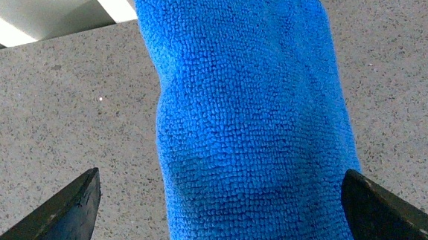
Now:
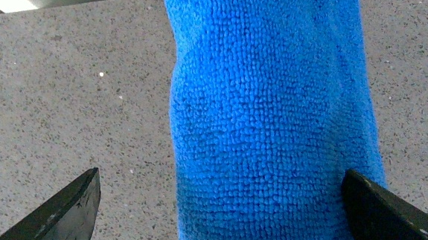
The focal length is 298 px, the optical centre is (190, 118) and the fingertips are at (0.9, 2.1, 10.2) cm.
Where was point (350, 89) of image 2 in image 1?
[322, 104]
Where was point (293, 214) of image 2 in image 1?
[264, 227]
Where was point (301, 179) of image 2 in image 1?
[271, 194]
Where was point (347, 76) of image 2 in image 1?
[318, 91]
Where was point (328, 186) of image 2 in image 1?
[300, 198]
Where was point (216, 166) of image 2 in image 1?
[196, 189]
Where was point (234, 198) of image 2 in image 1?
[212, 216]
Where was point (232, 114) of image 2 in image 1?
[207, 142]
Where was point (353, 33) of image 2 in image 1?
[322, 49]
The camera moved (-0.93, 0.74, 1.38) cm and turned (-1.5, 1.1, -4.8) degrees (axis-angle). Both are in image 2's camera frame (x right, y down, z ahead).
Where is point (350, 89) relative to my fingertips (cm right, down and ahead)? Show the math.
Match in image 1: (322, 104)
Lens distortion: small
Corrected for the turn = (322, 104) rotated by (1.5, -1.1, 4.8) degrees = (316, 107)
Disparity in x = 316 - 350 = -34 px
Pixels from centre = 316 - 190 = 126 px
Depth = (focal length * move right - pixels from centre * move ahead) / disparity = (298 * (-0.93) - 126 * 1.38) / (-34) = (-277.14 - 173.88) / (-34) = -451.02 / (-34) = 13.3 cm
Right of the camera = (x - centre x) * depth / focal length = (350 - 190) * 13.3 / 298 = 7.1 cm
Down from the camera = (y - centre y) * depth / focal length = (89 - 118) * 13.3 / 298 = -1.3 cm
Offset = (right, down, depth) - fingertips = (7.1, -1.3, 13.3) - (0.9, 2.1, 10.2) = (6.2, -3.4, 3.1) cm
If I closed now, would that point be between the fingertips? no
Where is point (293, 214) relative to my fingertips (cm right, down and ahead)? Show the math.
Match in image 1: (264, 227)
Lens distortion: small
Corrected for the turn = (264, 227) rotated by (1.5, -1.1, 4.8) degrees = (248, 223)
Disparity in x = 248 - 293 = -45 px
Pixels from centre = 248 - 190 = 58 px
Depth = (focal length * move right - pixels from centre * move ahead) / disparity = (298 * (-0.93) - 58 * 1.38) / (-45) = (-277.14 - 80.04) / (-45) = -357.18 / (-45) = 7.9 cm
Right of the camera = (x - centre x) * depth / focal length = (293 - 190) * 7.9 / 298 = 2.7 cm
Down from the camera = (y - centre y) * depth / focal length = (214 - 118) * 7.9 / 298 = 2.5 cm
Offset = (right, down, depth) - fingertips = (2.7, 2.5, 7.9) - (0.9, 2.1, 10.2) = (1.8, 0.4, -2.3) cm
If I closed now, would that point be between the fingertips? yes
